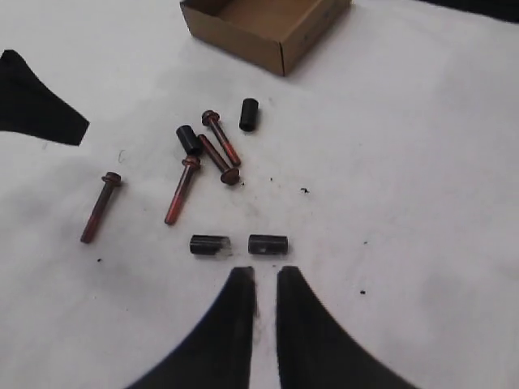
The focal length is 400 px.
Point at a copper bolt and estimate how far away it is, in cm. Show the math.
Position in the image: (191, 162)
Endpoints: (165, 222), (194, 156)
Span in pixels = √((194 − 165)² + (222 − 156)²) = 72 px
Physical span ≈ 7.4 cm
Distance from the camera = focal length × physical span / span in pixels = 400 × 7.4 / 72 = 41.1 cm
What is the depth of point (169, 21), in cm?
53.7
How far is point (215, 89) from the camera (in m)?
0.47
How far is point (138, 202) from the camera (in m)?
0.41
